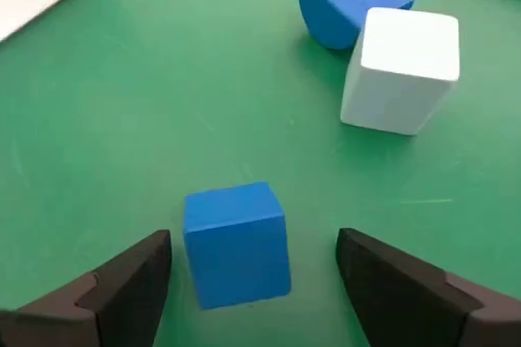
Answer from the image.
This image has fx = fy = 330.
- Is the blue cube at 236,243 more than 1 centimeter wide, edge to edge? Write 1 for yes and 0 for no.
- 1
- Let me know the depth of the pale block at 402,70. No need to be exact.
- 10 centimeters
